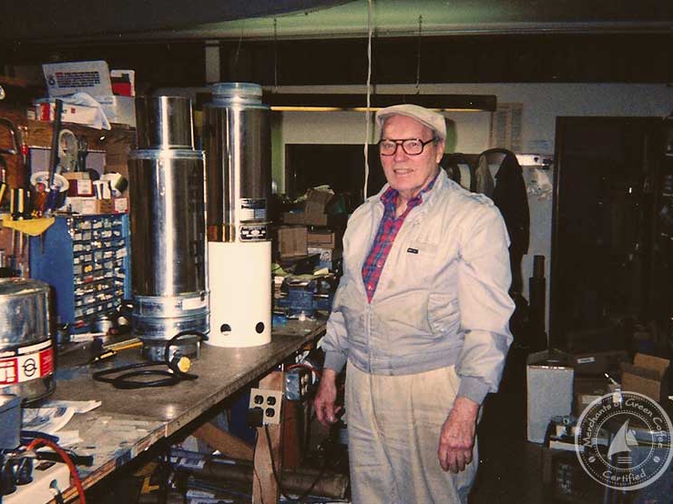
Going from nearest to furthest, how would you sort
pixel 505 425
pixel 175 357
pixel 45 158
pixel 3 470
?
pixel 3 470 < pixel 175 357 < pixel 45 158 < pixel 505 425

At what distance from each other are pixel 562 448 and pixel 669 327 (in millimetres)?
1755

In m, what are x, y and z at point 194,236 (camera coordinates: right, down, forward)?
(-0.52, -0.05, 2.35)

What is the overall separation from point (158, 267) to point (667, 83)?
5.48 m

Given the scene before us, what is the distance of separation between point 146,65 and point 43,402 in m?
5.75

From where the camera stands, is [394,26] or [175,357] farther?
[394,26]

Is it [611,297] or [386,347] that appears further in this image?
[611,297]

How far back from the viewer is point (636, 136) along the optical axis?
20.6 ft

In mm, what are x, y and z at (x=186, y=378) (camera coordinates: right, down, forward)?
(-472, 397, 2018)

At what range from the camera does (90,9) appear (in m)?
2.60

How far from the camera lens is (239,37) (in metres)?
5.98

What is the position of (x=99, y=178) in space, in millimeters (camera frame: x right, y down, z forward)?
(-1031, -319, 2795)

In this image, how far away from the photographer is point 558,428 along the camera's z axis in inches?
154

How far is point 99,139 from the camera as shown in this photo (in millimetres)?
2920

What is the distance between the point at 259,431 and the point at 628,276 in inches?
199

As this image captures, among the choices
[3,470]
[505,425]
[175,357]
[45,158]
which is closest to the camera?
[3,470]

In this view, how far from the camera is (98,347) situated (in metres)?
2.40

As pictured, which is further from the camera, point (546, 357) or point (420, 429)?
point (546, 357)

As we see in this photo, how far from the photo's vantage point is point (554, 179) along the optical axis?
6.39 meters

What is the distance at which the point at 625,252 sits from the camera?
21.0ft

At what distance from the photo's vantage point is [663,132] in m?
6.17

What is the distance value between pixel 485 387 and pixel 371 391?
43 centimetres

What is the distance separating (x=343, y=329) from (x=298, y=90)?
4.78m
